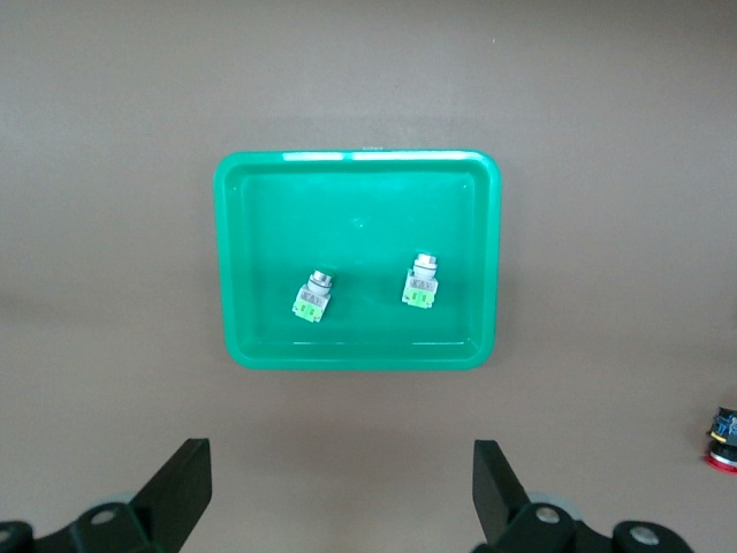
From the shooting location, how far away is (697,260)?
54.6cm

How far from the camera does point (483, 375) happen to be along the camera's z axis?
1.909 feet

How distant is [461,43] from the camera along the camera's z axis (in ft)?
1.651

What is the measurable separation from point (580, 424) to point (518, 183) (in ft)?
1.082

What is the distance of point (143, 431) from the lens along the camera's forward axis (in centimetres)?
60.9

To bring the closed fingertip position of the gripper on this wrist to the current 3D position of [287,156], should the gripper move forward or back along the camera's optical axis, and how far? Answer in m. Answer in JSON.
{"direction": "forward", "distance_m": 0.341}

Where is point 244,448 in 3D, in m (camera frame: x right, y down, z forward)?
(-0.175, 0.230, 0.610)

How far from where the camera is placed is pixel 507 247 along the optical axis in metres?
0.549

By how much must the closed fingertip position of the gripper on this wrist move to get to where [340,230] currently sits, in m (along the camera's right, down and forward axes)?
(-0.029, -0.124, 0.386)

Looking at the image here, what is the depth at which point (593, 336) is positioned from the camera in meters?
0.568

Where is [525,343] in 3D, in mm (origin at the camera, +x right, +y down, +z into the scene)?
(197, 80, 573)

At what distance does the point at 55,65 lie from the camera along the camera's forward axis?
1.699ft

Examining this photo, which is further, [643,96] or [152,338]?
[152,338]

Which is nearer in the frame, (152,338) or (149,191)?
(149,191)

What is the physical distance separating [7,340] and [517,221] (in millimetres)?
679

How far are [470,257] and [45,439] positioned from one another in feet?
2.068

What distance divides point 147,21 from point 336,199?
0.294 metres

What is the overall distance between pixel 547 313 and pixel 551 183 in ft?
0.530

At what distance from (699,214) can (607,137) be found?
0.150m

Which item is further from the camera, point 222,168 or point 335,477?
point 335,477

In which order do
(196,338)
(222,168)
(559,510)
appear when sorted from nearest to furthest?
(559,510)
(222,168)
(196,338)

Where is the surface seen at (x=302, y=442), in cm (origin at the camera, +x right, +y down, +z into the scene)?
(-9.5, 22.0, 60.7)

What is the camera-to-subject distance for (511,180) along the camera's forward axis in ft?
1.748

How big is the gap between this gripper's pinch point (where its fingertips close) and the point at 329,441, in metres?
0.470

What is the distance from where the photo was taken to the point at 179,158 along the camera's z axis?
1.758 feet

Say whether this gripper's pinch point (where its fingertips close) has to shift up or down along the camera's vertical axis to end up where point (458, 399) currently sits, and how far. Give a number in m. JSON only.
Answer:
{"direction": "down", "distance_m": 0.093}

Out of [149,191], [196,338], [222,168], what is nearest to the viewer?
[222,168]
